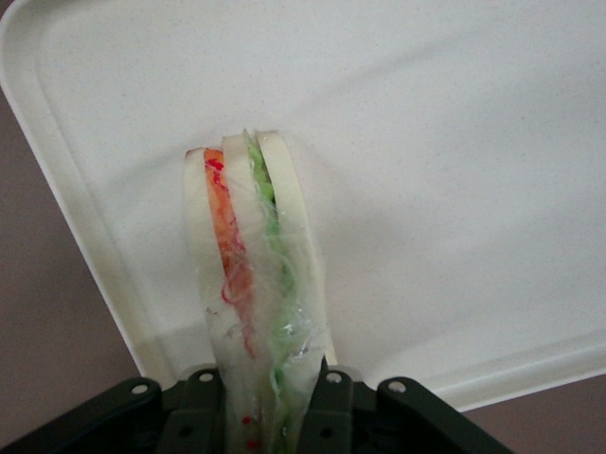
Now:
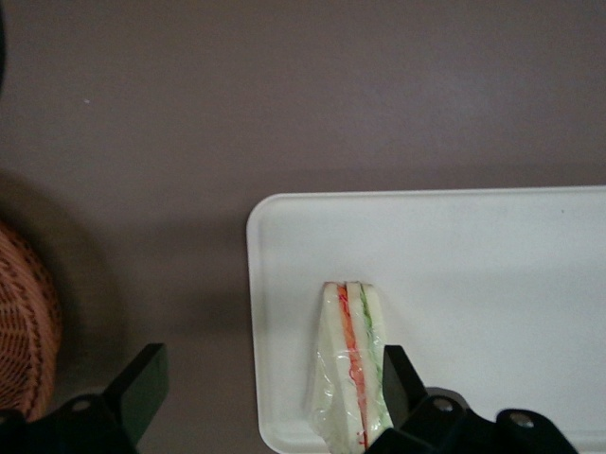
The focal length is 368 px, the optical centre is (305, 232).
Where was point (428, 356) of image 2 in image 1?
[409, 235]
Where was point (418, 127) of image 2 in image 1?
out of view
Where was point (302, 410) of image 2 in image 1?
hidden
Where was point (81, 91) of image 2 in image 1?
out of view
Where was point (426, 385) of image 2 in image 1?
[422, 289]
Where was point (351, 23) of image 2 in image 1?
out of view
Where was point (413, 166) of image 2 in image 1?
out of view
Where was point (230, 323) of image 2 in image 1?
[57, 274]
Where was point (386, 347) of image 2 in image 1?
on the gripper
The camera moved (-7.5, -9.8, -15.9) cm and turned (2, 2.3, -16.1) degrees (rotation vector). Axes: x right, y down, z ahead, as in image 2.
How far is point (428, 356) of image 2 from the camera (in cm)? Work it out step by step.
In image 1: (409, 235)
Lens distortion: small
Corrected for the turn = (409, 235) rotated by (-2, -2.3, 16.1) degrees = (387, 274)
Parallax in y = 274 - 356 = -82 px
Pixels from centre = 274 - 232 = 42 px
Depth = (focal length × move down - pixels from centre × move ahead) / parallax = (368 × (-9.8) - 42 × (-15.9)) / (-82) = (-3606.4 - (-667.8)) / (-82) = -2938.6 / (-82) = 35.8 cm
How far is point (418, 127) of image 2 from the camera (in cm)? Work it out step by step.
In image 1: out of view, so can't triangulate
Depth by eye ≈ 31.6 cm
